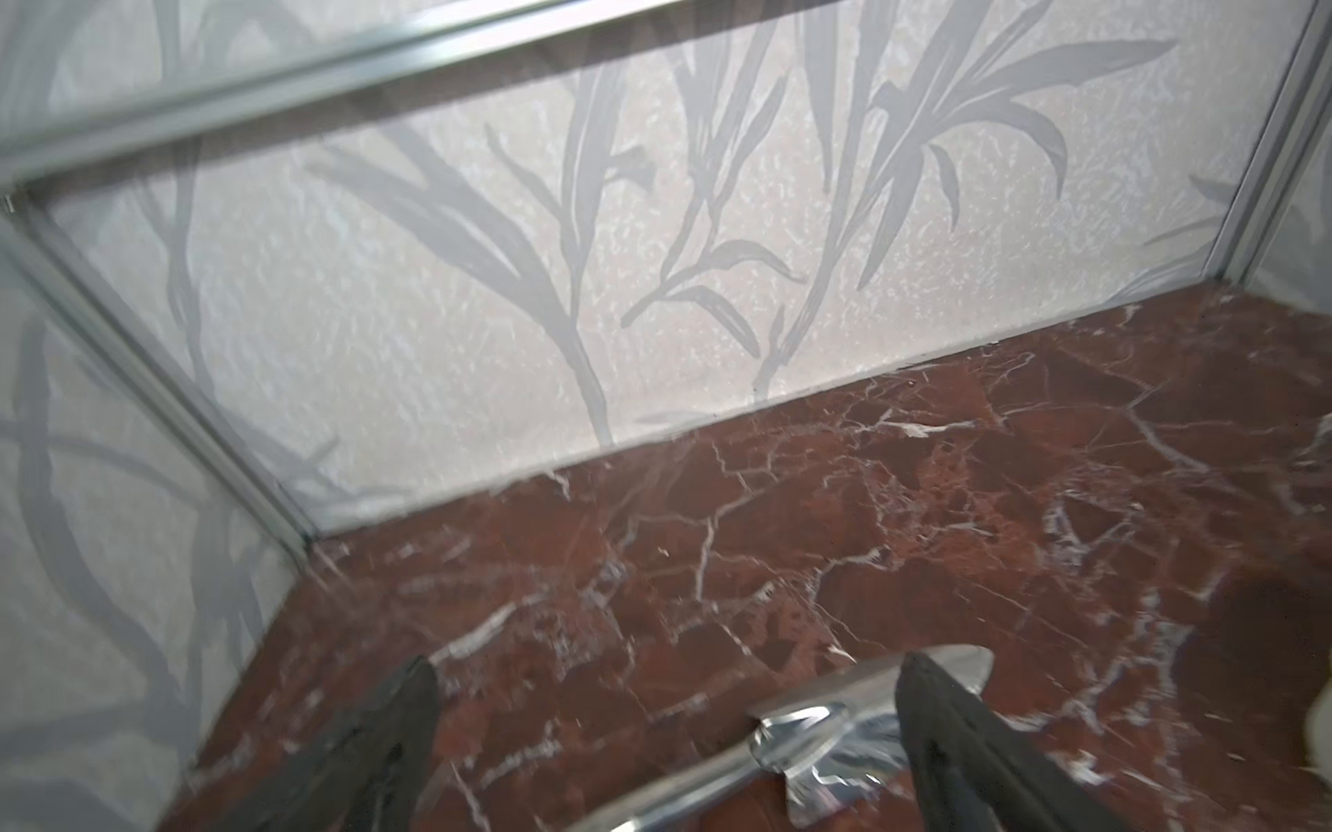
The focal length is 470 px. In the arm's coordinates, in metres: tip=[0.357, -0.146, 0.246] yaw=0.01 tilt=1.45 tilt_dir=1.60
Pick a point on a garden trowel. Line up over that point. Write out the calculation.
Garden trowel: pixel (830, 726)
Spot straight below the gripper: below the picture
Offset right in the picture ≈ 0.063 m
Offset up in the picture ≈ 0.081 m
Picture right, in the arm's axes = (cos(yaw), sin(yaw)) = (cos(0.01), sin(0.01)) = (1.000, 0.010)
Picture up, in the arm's axes = (-sin(yaw), cos(yaw)) = (-0.010, 1.000)
Move = offset right × picture right + offset up × picture up = 0.063 × (1.000, 0.010) + 0.081 × (-0.010, 1.000) = (0.062, 0.082) m
Target = tip + move = (0.357, -0.146) + (0.062, 0.082) = (0.419, -0.064) m
Distance to move = √(0.062² + 0.082²) = 0.103 m
Lined up before moving (within 0.02 m)? 0.103 ≥ 0.02, so no
